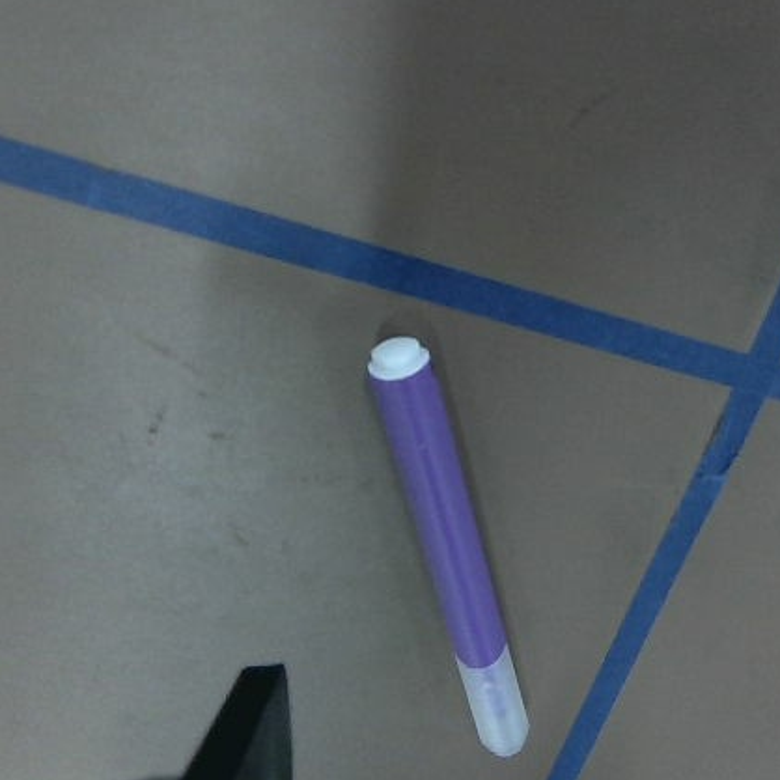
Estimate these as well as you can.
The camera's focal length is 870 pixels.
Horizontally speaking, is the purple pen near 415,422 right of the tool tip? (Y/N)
N

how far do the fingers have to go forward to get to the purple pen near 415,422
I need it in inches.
About 2.2 in.

